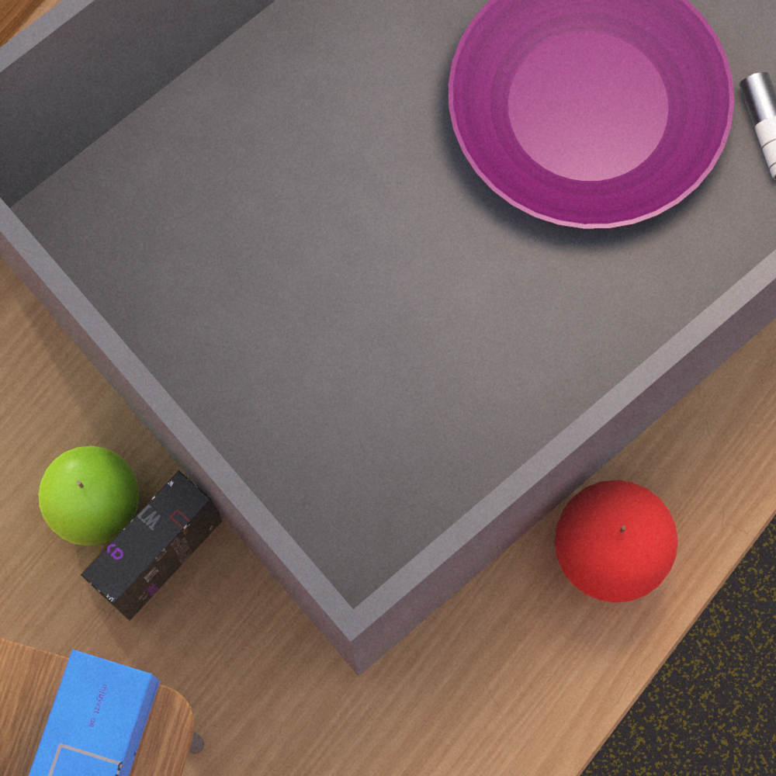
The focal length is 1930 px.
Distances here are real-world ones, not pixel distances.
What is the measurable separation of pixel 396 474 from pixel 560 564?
12.4 centimetres

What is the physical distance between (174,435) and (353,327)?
0.222 metres

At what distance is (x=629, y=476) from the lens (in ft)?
4.063

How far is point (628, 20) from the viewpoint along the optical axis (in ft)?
4.284

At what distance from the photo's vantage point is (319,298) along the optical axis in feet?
4.160

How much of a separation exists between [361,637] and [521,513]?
0.131m

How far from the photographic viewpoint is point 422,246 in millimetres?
1276

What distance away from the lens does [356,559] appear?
122.4 centimetres

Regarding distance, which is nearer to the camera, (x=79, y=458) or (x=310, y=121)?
(x=79, y=458)

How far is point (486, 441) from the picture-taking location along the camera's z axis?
124.2 centimetres

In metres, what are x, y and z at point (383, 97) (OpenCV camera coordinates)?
(-0.003, -0.196, 1.304)

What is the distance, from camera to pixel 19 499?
123.9 cm

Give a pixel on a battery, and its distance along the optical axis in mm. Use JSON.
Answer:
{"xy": [762, 113], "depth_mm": 1277}

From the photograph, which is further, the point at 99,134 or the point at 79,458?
the point at 99,134

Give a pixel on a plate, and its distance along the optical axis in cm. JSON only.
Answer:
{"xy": [591, 105], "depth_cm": 129.6}

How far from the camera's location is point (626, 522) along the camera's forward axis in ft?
3.807

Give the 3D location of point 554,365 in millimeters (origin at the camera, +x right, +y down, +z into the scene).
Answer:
(108, -14, 1254)

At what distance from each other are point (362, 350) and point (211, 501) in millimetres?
158
